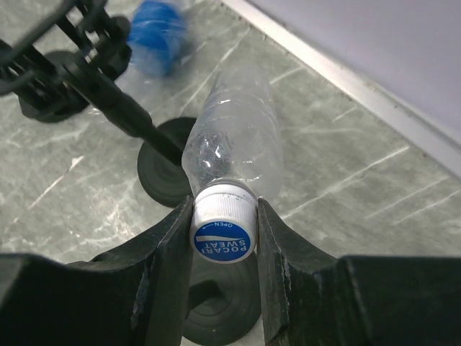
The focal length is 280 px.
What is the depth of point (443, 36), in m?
0.22
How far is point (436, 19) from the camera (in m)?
0.22
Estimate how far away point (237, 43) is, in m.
0.37
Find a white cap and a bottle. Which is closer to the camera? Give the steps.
White cap: at (223, 236), depth ~ 12.1 cm
Bottle: at (233, 155), depth ~ 15.5 cm
Depths: 12.1 < 15.5
Closer to the camera: white cap
